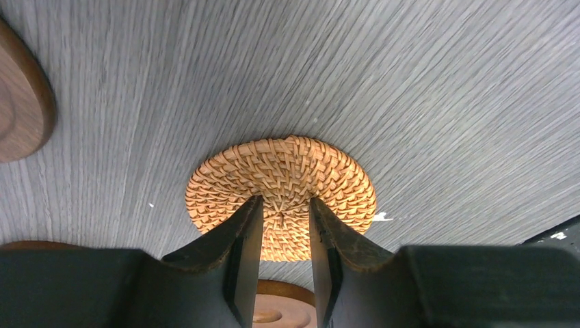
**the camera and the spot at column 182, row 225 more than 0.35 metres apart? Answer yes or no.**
no

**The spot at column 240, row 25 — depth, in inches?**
Approximately 3.8 inches.

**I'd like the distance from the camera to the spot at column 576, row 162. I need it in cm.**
13.9 centimetres or so.

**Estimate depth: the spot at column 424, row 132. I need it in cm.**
Maybe 12.7 centimetres.

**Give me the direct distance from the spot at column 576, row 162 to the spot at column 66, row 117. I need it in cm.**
They're about 23.1 centimetres apart.

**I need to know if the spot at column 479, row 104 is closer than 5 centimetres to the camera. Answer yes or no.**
no

